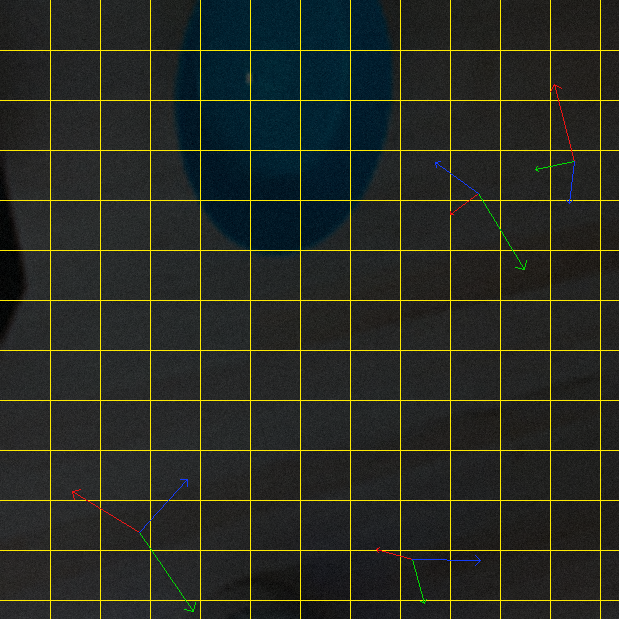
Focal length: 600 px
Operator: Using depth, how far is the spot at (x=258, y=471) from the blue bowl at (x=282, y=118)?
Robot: 183 millimeters
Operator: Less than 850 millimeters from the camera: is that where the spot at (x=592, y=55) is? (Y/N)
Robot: Y
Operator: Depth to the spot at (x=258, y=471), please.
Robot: 412 millimeters
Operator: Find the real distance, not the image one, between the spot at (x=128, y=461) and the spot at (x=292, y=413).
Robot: 108 millimeters
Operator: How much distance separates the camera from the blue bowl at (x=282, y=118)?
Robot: 334 millimeters
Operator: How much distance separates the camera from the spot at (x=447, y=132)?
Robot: 371 millimeters
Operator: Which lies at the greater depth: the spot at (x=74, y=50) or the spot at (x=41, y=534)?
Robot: the spot at (x=41, y=534)
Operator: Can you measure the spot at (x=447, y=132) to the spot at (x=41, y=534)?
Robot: 319 millimeters
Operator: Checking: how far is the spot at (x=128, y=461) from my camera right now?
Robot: 382 millimeters
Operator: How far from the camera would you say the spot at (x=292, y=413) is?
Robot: 403 millimeters
